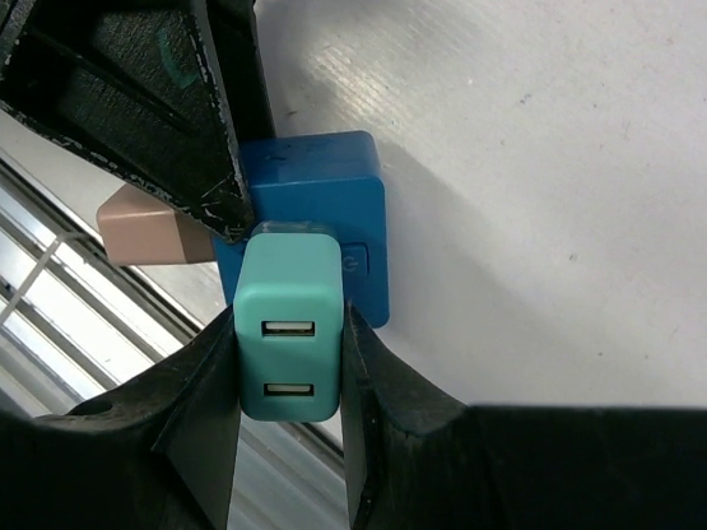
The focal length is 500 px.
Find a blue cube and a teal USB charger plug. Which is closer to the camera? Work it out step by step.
Blue cube: pixel (322, 180), depth ≈ 16.0 cm
Teal USB charger plug: pixel (289, 298), depth ≈ 11.4 cm
Compare the depths: 11.4 < 16.0
Closer: teal USB charger plug
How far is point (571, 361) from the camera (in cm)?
22.5
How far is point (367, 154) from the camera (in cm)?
18.1
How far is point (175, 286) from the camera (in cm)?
25.7
